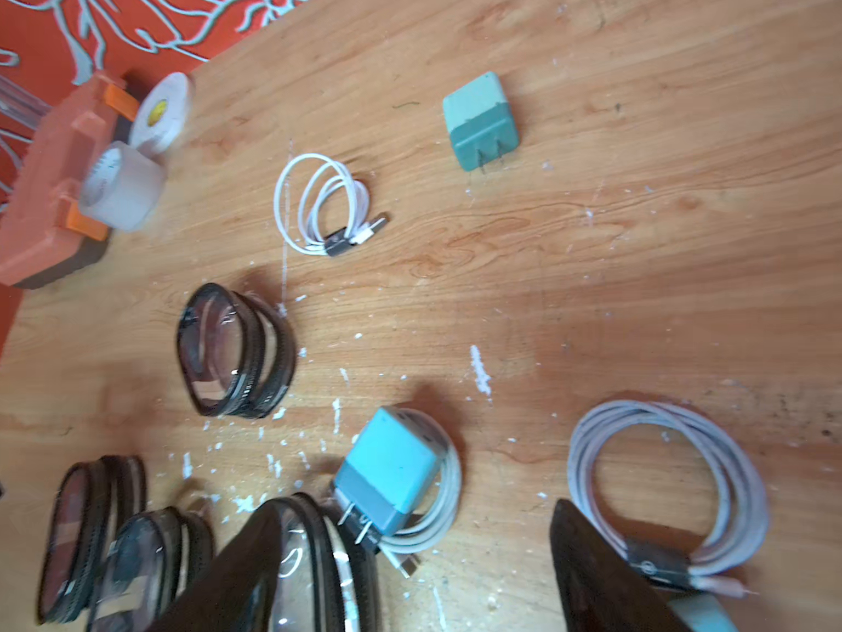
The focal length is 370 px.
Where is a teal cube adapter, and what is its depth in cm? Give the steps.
Pixel: (479, 119)
Edges: (464, 85), (494, 159)
Span in pixels = √((494 - 464)² + (159 - 85)²) = 80 px
Real span ≈ 5.1 cm
Distance = focal length · real span / span in pixels = 370 · 5.1 / 80 = 23.6 cm
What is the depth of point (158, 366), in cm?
36.0
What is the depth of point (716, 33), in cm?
20.7
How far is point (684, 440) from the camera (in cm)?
16.2
